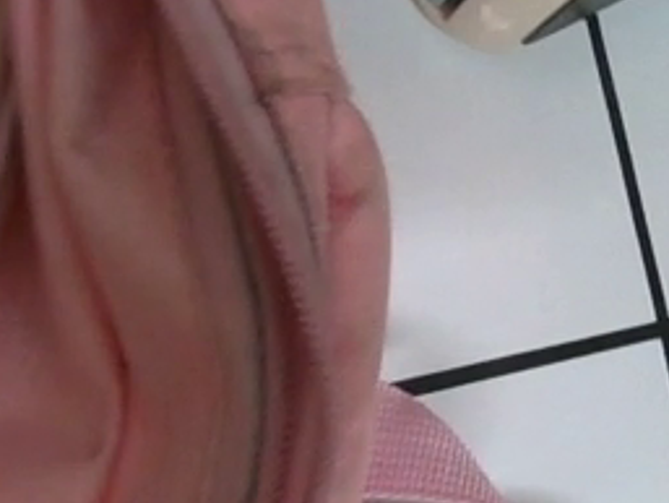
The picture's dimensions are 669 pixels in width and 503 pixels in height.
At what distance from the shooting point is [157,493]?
0.17 meters

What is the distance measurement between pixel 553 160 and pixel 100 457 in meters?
0.12

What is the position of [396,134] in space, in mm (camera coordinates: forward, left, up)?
(225, -14, 25)

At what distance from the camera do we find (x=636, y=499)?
22.9cm

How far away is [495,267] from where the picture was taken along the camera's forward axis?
0.23 meters

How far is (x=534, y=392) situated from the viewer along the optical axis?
225 mm

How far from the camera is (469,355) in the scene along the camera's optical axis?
0.724 feet

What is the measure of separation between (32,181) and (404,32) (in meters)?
0.09

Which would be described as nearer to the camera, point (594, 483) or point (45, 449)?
point (45, 449)

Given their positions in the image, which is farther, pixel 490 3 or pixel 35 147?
pixel 490 3

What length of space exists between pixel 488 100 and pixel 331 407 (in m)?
0.11

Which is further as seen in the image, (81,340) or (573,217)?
(573,217)

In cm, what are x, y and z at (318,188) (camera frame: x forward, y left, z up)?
(14.3, 0.2, 0.8)

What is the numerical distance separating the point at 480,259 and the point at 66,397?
0.09 m

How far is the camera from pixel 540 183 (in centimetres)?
23.6

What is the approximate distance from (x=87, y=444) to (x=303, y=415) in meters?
0.05

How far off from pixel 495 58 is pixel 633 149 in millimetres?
42

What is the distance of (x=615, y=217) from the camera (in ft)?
0.80

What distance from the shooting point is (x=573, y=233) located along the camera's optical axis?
23.7cm

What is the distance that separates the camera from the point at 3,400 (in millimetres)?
177

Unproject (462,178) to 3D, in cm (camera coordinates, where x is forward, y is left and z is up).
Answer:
(22.9, -2.9, 1.6)
